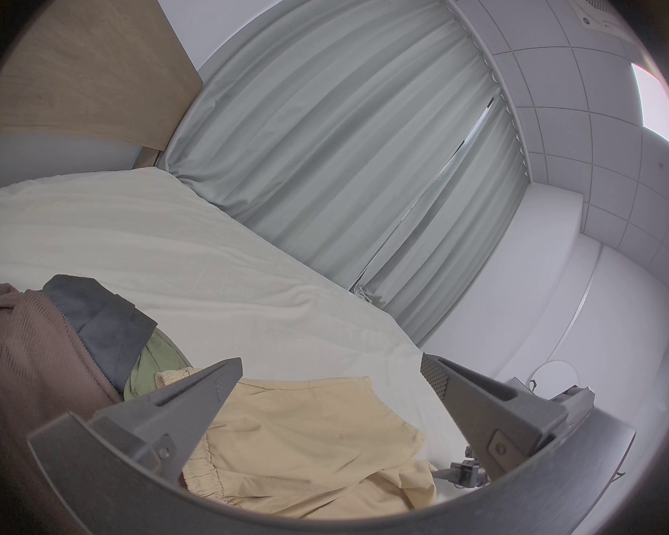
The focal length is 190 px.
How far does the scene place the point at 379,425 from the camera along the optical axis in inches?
13.35

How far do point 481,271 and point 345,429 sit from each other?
2.368 m

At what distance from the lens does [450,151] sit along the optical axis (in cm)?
117.0

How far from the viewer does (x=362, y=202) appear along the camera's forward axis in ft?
3.729

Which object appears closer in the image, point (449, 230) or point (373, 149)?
point (373, 149)

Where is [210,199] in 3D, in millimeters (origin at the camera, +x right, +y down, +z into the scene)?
(-629, -348, 820)

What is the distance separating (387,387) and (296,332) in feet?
1.084

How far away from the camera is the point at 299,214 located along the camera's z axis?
1063 mm

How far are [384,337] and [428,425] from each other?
0.534 m

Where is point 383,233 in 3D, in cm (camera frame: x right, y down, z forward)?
(33.8, -23.6, 128.7)

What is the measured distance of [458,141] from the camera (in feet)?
3.778

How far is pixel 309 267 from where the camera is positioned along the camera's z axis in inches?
48.51

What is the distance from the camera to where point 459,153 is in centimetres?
122.0

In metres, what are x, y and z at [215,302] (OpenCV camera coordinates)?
(-0.237, 0.071, 0.335)

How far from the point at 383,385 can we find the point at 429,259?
4.432 feet

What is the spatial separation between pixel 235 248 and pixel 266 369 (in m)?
0.473

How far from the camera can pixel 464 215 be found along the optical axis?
58.49 inches

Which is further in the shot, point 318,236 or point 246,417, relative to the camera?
point 318,236

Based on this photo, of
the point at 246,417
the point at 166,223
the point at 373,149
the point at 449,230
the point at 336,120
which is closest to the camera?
the point at 246,417

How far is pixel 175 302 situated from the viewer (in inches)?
10.09

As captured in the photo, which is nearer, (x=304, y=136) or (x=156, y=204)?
(x=156, y=204)

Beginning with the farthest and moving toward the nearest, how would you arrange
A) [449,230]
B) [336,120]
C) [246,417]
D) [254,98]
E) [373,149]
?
[449,230] → [373,149] → [336,120] → [254,98] → [246,417]

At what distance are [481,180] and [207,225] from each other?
2.040 metres
